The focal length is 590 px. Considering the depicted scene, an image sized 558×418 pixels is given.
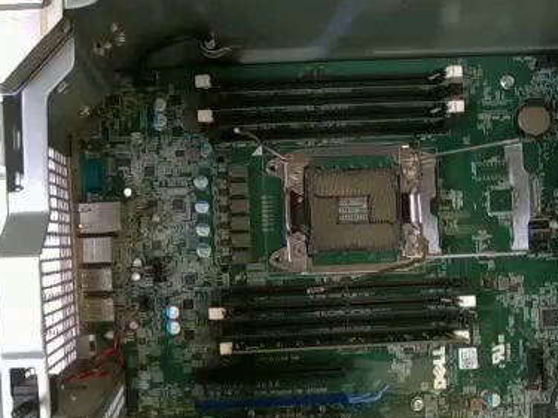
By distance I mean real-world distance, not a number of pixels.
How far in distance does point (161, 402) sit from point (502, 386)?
8.33 inches

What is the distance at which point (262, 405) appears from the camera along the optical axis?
0.350m

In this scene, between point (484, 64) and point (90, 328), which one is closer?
point (90, 328)

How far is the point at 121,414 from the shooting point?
0.308 m

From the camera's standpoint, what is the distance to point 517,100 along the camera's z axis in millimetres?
384

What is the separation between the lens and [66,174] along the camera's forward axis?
295mm

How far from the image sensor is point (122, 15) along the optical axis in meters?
0.256

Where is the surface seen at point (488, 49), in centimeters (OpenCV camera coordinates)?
(12.6, -9.6, 37.9)

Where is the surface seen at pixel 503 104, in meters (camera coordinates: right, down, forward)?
(0.137, -0.063, 0.383)

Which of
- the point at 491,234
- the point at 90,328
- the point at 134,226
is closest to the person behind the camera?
the point at 90,328

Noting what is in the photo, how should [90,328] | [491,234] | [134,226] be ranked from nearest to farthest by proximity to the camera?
1. [90,328]
2. [134,226]
3. [491,234]

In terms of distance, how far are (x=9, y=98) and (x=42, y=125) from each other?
0.64 inches

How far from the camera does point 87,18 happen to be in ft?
0.716

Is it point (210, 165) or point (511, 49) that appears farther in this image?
point (511, 49)

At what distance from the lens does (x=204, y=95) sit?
348 mm

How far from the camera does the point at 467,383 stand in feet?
1.217

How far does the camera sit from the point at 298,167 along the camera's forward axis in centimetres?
36.3

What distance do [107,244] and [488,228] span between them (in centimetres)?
23.2

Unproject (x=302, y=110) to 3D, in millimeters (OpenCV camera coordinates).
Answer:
(13, -59, 364)

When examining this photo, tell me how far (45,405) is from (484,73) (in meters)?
0.318

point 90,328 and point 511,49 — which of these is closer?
point 90,328

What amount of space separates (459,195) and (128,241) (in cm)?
20.5

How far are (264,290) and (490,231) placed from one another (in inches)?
5.71
